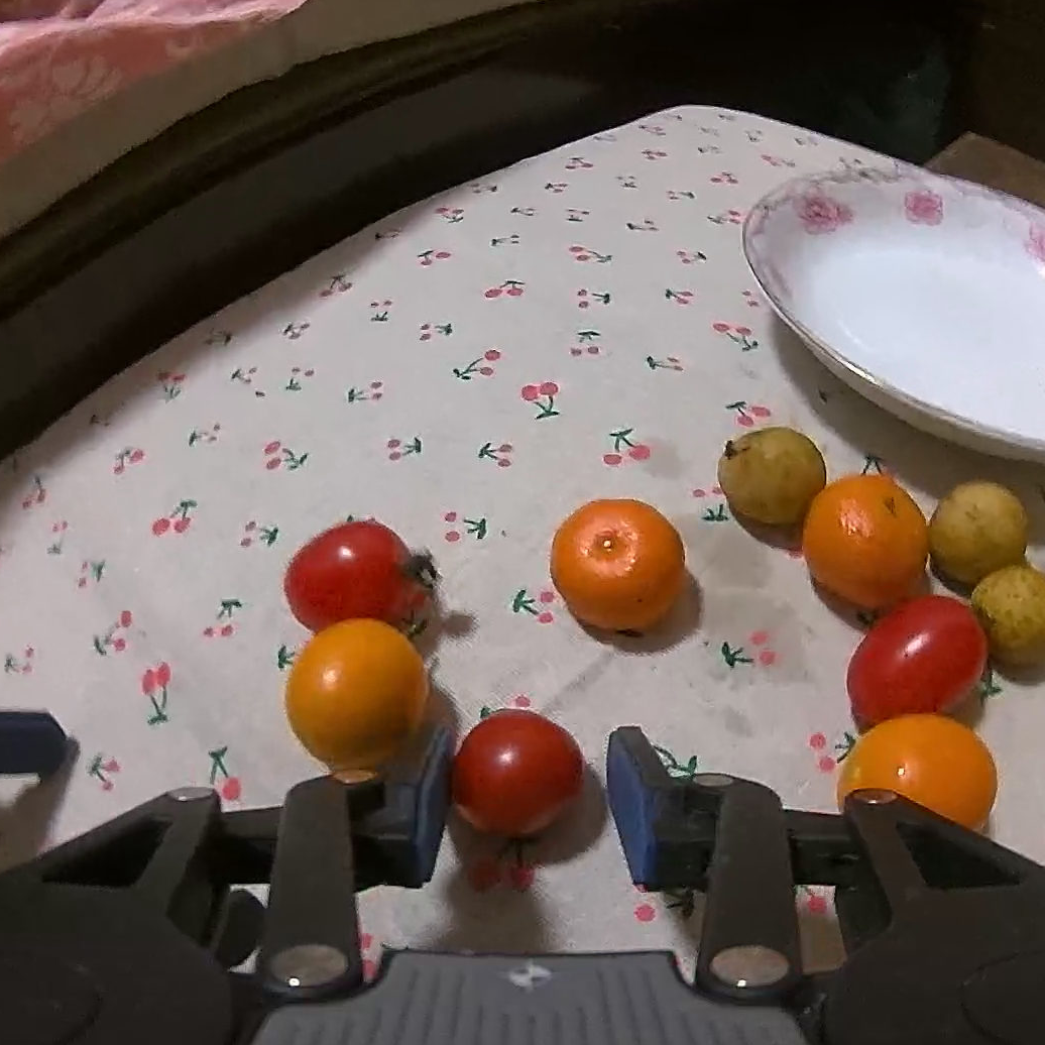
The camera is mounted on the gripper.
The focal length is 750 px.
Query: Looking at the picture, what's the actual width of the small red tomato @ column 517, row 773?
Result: 24 millimeters
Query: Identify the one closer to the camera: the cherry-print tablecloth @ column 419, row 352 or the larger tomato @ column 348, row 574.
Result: The larger tomato
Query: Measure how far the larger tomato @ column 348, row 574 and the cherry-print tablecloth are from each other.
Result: 123 millimeters
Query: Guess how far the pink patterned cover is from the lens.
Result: 186 millimeters
